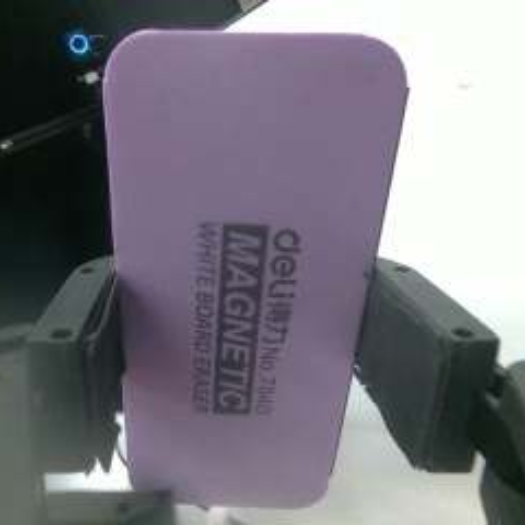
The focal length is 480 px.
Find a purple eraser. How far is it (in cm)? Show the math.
Pixel: (257, 117)
Edge pixels: (116, 266), (365, 272)
Size in the image = sqrt((365 - 116)**2 + (272 - 266)**2) = 249 px
Real size ~ 4.4 cm
Distance = focal length * real size / size in the image = 480 * 4.4 / 249 = 8.5 cm
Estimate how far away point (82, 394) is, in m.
0.067
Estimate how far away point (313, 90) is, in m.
0.075
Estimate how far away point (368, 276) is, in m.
0.084
